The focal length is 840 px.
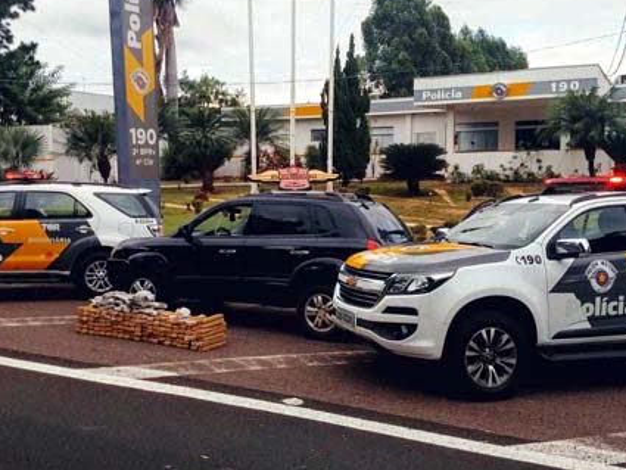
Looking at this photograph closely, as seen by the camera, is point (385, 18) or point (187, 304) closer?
point (187, 304)

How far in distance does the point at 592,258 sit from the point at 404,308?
73.8 inches

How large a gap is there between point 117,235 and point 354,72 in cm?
2285

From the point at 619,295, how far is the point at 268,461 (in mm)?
3840

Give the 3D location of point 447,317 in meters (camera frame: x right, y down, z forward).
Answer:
(1.13, 0.69, 7.07)

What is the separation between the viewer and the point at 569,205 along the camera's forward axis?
7.91 meters

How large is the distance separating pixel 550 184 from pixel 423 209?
17.6 meters

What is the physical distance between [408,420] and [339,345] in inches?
115

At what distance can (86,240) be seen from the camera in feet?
38.9

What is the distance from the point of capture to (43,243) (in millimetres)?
11860

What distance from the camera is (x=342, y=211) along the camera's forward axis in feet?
32.4

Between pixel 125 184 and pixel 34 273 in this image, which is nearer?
pixel 34 273

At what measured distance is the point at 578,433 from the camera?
6.37m

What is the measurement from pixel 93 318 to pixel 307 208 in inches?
110

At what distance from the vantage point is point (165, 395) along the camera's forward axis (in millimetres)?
7125

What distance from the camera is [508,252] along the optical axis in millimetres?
7442

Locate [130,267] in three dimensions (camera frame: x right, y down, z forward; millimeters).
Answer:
(-2306, 408, 10566)

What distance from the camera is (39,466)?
208 inches

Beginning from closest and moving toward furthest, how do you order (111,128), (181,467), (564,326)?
1. (181,467)
2. (564,326)
3. (111,128)

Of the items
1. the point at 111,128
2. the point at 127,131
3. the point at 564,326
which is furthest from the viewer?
the point at 111,128

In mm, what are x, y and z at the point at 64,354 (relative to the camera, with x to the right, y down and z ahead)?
(-2560, 1226, 8624)

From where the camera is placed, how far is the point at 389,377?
798 centimetres

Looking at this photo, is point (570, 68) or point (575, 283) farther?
point (570, 68)
